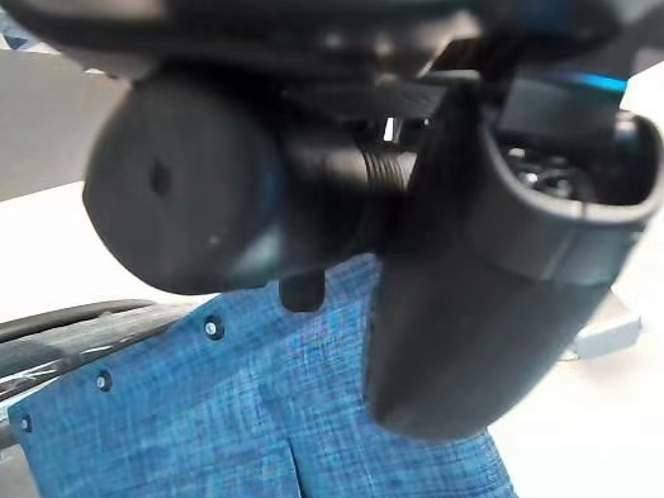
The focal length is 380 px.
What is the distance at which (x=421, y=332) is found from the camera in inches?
2.75

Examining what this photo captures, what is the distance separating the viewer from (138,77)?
5.3 cm

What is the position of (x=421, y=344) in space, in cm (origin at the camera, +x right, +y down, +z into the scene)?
(1.6, 1.7, 7.1)

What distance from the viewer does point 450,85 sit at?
0.061m

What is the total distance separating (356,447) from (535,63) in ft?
0.503

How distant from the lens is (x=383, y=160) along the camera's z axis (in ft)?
0.265

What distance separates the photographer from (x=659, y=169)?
56 mm

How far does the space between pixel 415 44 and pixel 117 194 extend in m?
0.046

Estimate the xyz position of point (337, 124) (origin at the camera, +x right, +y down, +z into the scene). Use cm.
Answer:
(0.1, -2.2, 6.9)

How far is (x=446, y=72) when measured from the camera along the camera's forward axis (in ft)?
0.198

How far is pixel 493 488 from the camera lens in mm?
129

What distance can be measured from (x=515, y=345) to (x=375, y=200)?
3.5cm

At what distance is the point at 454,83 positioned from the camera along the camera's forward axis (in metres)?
0.060

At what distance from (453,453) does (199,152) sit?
131mm

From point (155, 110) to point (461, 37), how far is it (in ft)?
0.137

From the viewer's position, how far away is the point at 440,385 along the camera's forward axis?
0.233 feet

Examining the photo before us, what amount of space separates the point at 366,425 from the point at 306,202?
0.423 feet

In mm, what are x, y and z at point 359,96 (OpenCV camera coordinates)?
(5, -26, 66)
